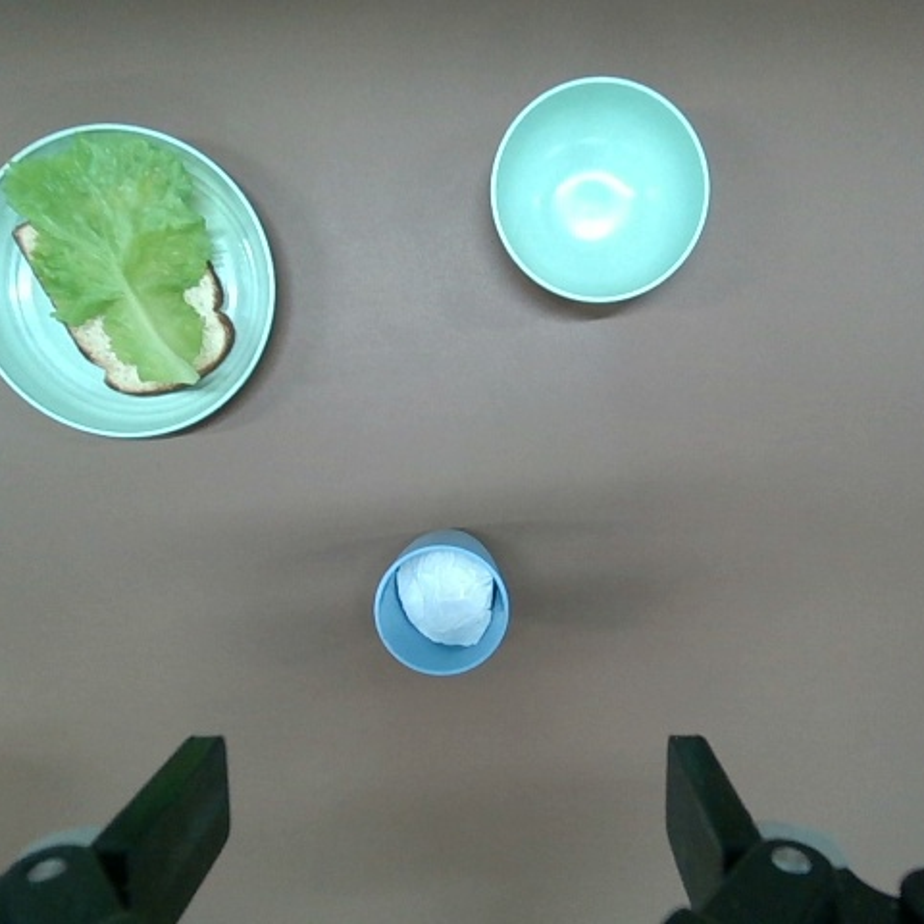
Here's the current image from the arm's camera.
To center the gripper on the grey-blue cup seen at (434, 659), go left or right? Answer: left
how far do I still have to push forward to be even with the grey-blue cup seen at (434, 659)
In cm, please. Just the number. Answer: 29.0
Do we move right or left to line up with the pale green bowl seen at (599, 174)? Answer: right
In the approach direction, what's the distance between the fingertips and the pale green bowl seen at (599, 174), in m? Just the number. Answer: 0.355
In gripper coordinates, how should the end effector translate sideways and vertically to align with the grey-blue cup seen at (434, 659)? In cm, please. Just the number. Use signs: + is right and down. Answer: [-2.9, 8.0]
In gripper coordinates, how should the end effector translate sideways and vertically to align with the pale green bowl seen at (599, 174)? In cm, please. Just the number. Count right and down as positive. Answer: [7.8, -23.0]
